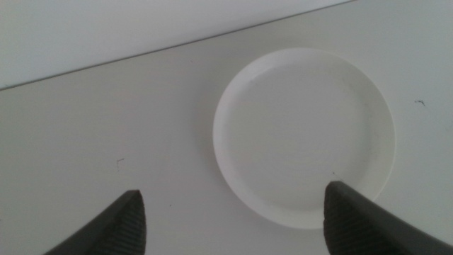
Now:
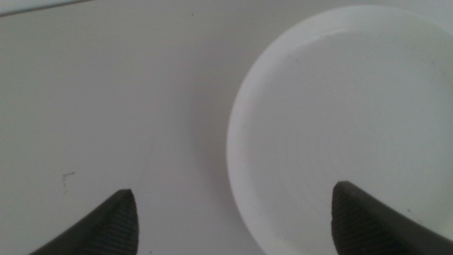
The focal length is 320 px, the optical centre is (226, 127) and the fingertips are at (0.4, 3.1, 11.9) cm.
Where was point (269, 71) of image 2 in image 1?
[238, 91]
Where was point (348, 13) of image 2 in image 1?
[285, 53]
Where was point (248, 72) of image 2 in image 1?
[224, 92]
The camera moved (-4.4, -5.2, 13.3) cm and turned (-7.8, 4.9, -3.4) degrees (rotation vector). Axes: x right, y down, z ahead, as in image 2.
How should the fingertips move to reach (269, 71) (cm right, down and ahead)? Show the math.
Same point in image 1: (238, 91)
Lens distortion: small
Corrected for the turn = (238, 91) rotated by (7.8, -4.9, 3.4) degrees = (214, 46)
Shift in x = 214 - 269 = -55 px
Pixels from centre = 214 - 226 = -12 px
Depth = (focal length * move right - pixels from centre * move ahead) / shift = (320 * (-4.4) - (-12) * 13.3) / (-55) = (-1408 - (-159.6)) / (-55) = -1248.4 / (-55) = 22.7 cm
Right of the camera = (x - centre x) * depth / focal length = (269 - 226) * 22.7 / 320 = 3.1 cm
Down from the camera = (y - centre y) * depth / focal length = (71 - 127) * 22.7 / 320 = -4.0 cm
From the fingertips = (right, down, depth) - fingertips = (3.1, -4.0, 22.7) - (0.4, 3.1, 11.9) = (2.7, -7.1, 10.8) cm
Between the fingers? no
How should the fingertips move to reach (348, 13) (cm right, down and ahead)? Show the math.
Same point in image 1: (285, 53)
Lens distortion: small
Corrected for the turn = (285, 53) rotated by (7.8, -4.9, 3.4) degrees = (265, 10)
Shift in x = 265 - 348 = -83 px
Pixels from centre = 265 - 226 = 39 px
Depth = (focal length * move right - pixels from centre * move ahead) / shift = (320 * (-4.4) - 39 * 13.3) / (-83) = (-1408 - 518.7) / (-83) = -1926.7 / (-83) = 23.2 cm
Right of the camera = (x - centre x) * depth / focal length = (348 - 226) * 23.2 / 320 = 8.8 cm
Down from the camera = (y - centre y) * depth / focal length = (13 - 127) * 23.2 / 320 = -8.3 cm
From the fingertips = (right, down, depth) - fingertips = (8.8, -8.3, 23.2) - (0.4, 3.1, 11.9) = (8.4, -11.4, 11.3) cm
Between the fingers? no
